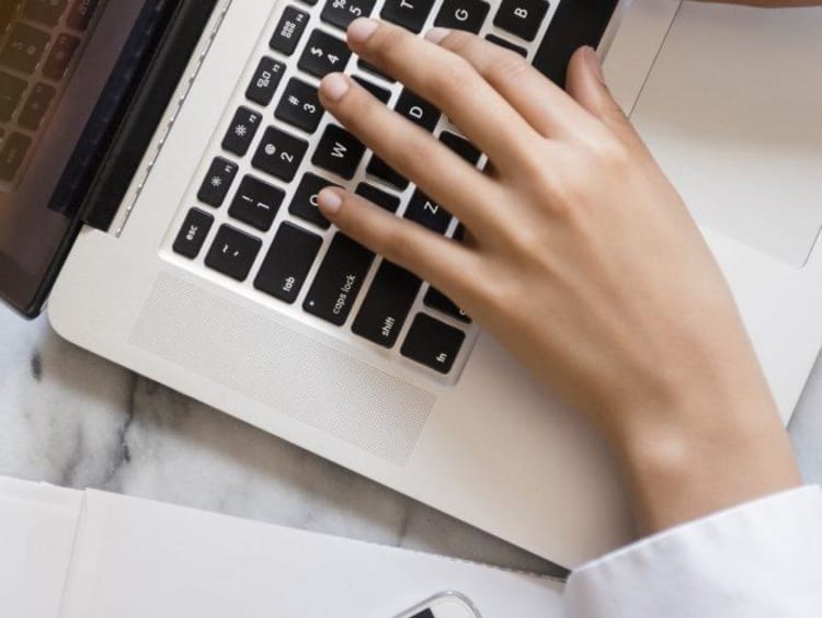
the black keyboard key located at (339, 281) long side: 1.1 inches
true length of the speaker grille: 4.1 inches
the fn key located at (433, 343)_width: 0.6 inches
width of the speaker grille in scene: 1.1 inches
